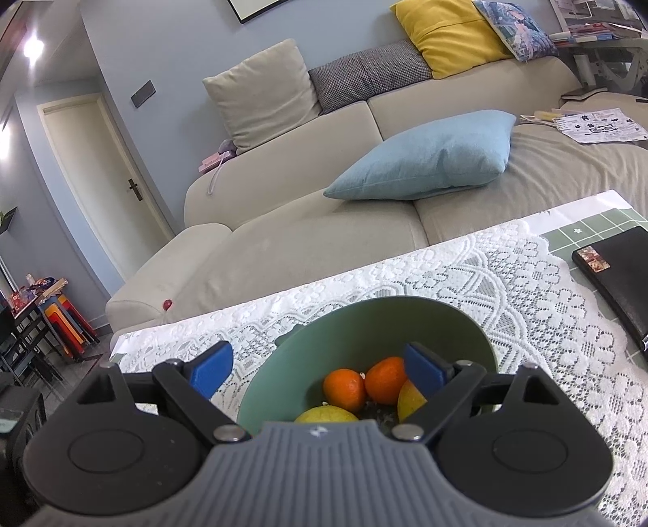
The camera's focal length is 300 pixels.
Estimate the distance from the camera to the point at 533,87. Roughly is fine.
0.81 m

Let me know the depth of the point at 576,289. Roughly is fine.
0.25 m

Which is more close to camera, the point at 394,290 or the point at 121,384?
The point at 121,384

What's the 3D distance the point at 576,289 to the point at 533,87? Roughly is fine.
1.11 m

